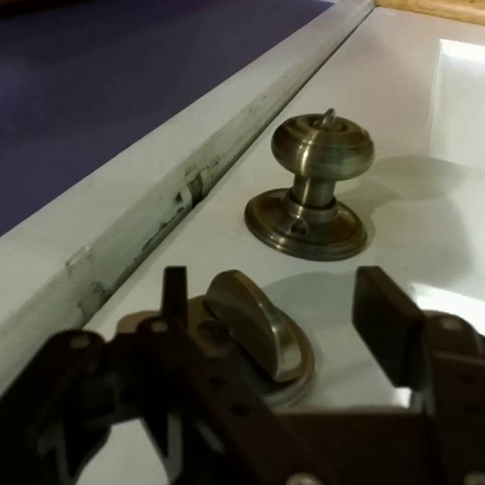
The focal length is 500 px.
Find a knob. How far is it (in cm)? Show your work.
Location: (302, 222)
Edge pixels: (303, 257), (314, 114)
Size in the image = sqrt((314 - 303)**2 + (257 - 114)**2) = 143 px
Actual size ~ 7.4 cm
Depth = focal length * actual size / size in the image = 500 * 7.4 / 143 = 25.9 cm
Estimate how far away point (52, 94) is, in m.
0.409
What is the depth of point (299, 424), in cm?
9.0
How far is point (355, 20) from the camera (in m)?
0.841
